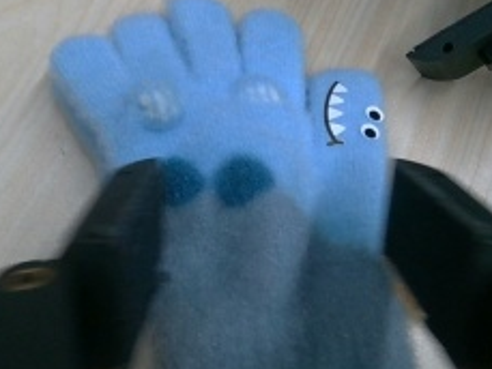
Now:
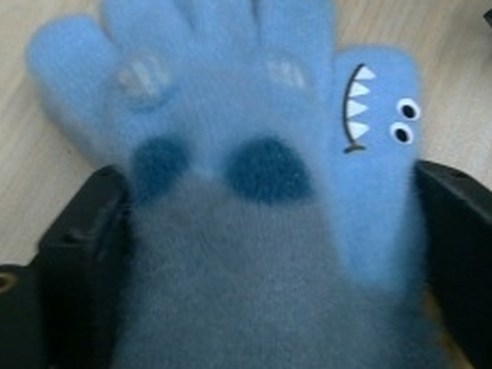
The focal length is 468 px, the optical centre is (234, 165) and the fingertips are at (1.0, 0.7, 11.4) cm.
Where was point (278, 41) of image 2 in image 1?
[256, 69]
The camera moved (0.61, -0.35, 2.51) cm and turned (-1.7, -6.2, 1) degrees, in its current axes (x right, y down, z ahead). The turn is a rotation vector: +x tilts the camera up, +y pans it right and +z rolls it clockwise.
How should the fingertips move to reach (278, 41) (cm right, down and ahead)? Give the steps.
In image 1: (256, 69)
Lens distortion: too large to triangulate
Depth ≈ 9.9 cm
Right of the camera = (x - centre x) · depth / focal length = (278 - 234) · 9.9 / 468 = 0.9 cm
Down from the camera = (y - centre y) · depth / focal length = (41 - 165) · 9.9 / 468 = -2.6 cm
From the fingertips = (right, down, depth) - fingertips = (0.9, -2.6, 9.9) - (1.0, 0.7, 11.4) = (-0.1, -3.3, -1.5) cm
Would the fingertips close on that exact spot? no
